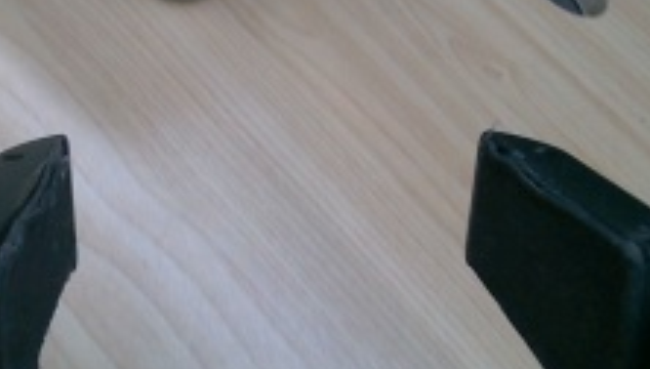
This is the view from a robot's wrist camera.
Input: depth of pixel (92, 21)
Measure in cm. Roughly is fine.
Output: approx. 22 cm
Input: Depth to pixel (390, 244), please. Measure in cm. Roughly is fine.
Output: approx. 23 cm
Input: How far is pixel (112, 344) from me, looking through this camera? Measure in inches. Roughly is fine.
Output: approx. 7 in
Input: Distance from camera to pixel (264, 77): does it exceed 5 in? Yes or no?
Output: yes
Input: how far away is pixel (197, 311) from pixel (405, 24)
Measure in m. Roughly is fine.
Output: approx. 0.16 m
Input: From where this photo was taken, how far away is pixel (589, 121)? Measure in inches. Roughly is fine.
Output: approx. 12 in
